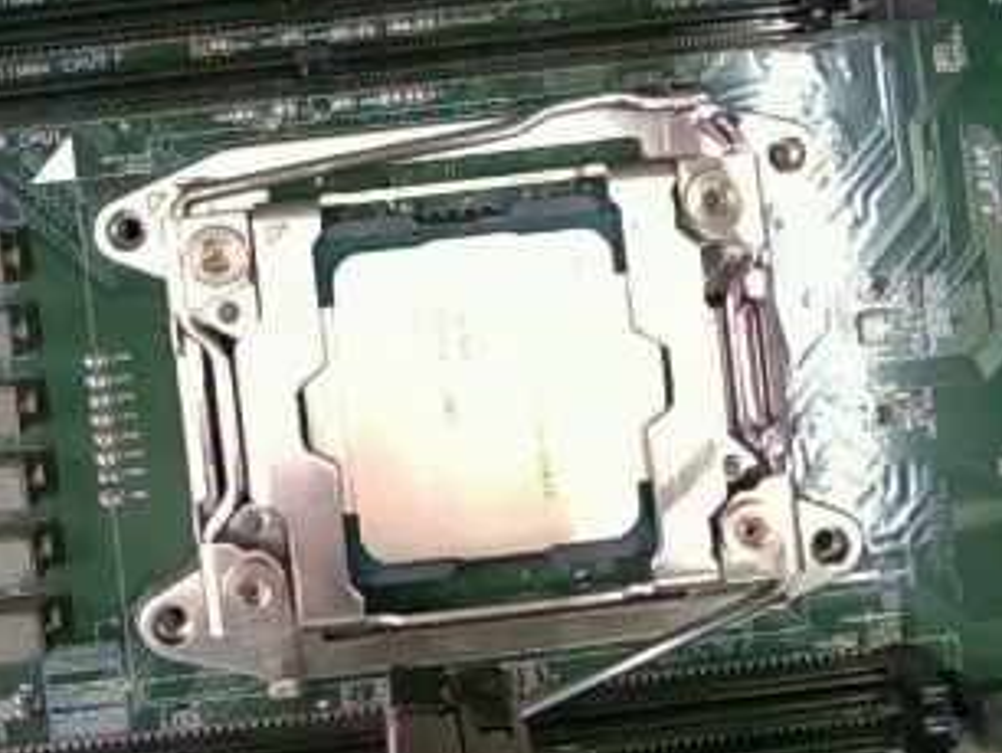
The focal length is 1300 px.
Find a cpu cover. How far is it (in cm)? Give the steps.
Location: (257, 378)
Opposite edges: (186, 438), (786, 358)
Apparent span = sqrt((786 - 186)**2 + (438 - 358)**2) = 605 px
True span ~ 8.4 cm
Distance = focal length * true span / apparent span = 1300 * 8.4 / 605 = 18.0 cm
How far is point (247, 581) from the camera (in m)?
0.178
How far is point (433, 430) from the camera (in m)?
0.176
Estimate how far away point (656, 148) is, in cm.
18.2
